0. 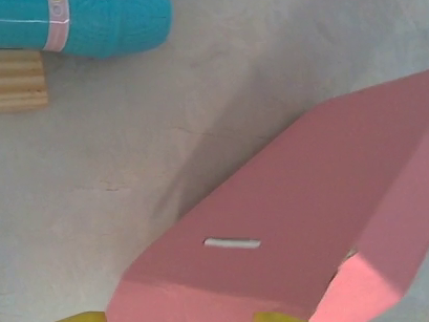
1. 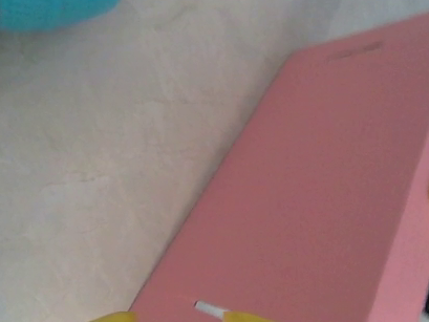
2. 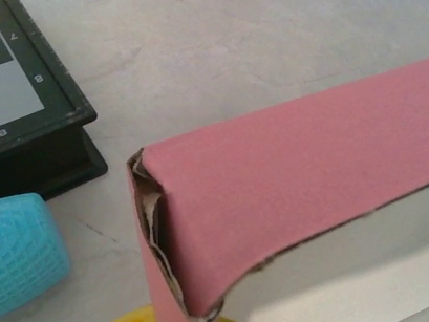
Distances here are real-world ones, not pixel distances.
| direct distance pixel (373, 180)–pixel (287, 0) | 11.6 in |
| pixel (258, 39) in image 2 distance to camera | 11.6 in |
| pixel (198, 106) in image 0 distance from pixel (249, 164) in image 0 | 2.2 in |
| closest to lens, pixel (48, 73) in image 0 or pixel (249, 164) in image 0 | Pixel (48, 73) in image 0 |
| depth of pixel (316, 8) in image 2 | 12.7 in |
